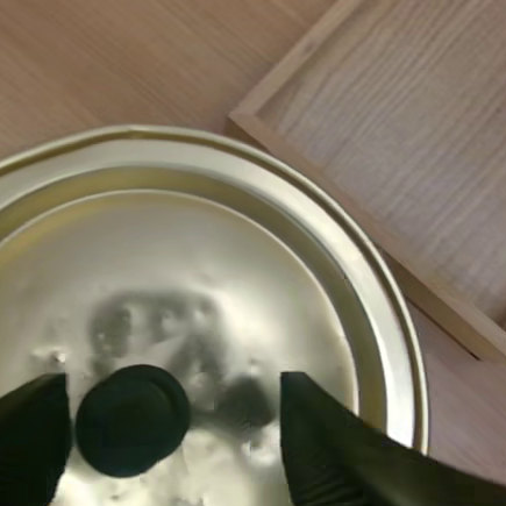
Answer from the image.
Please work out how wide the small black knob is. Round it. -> 3 centimetres
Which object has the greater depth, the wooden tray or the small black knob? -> the wooden tray
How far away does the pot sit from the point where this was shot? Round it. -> 14 centimetres
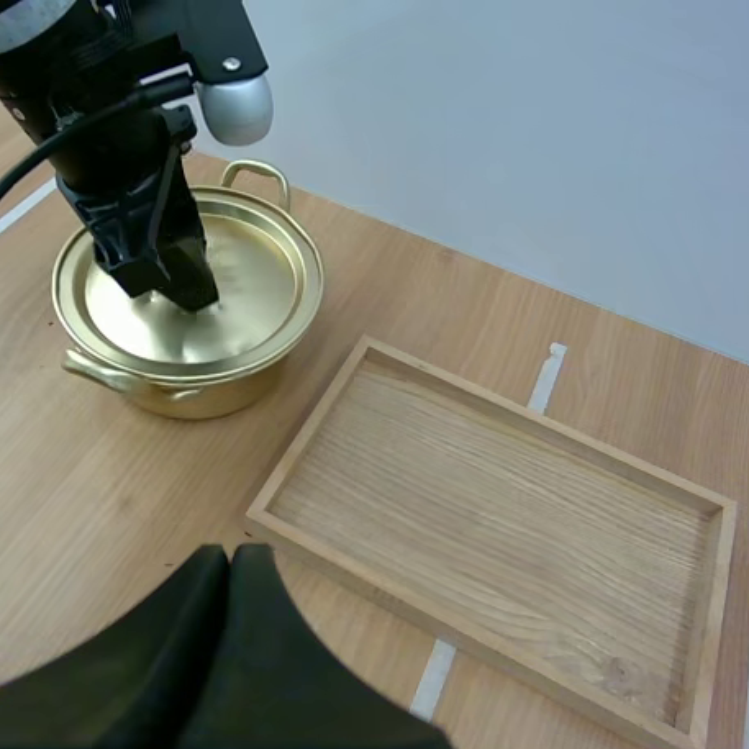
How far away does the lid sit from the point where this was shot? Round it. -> 42 centimetres
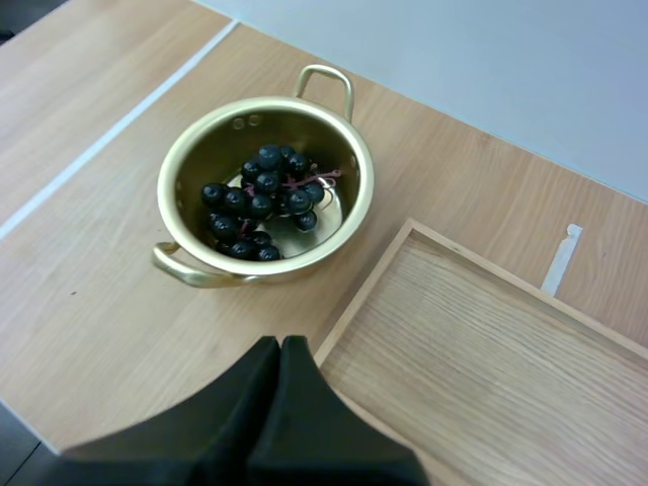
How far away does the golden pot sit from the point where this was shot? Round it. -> 33 centimetres
